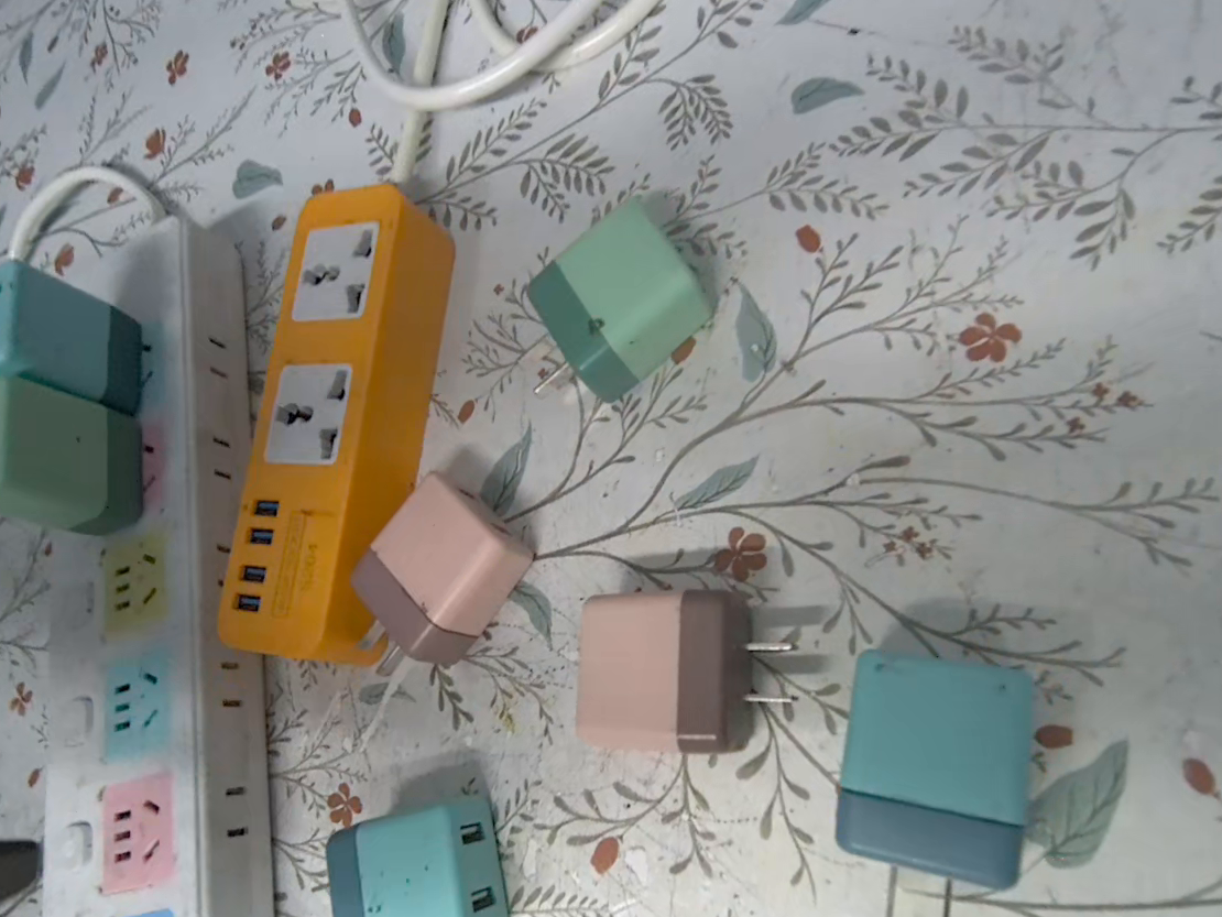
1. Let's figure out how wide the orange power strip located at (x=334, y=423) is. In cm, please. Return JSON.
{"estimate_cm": 5.6}
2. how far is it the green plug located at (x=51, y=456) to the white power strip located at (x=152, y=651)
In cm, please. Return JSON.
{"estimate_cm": 7.0}
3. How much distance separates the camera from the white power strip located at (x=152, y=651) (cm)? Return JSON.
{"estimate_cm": 26.8}
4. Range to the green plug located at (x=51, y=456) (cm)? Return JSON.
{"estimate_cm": 25.6}
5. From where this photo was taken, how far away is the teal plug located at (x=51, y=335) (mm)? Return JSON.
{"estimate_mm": 266}
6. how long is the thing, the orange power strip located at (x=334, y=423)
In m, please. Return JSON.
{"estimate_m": 0.157}
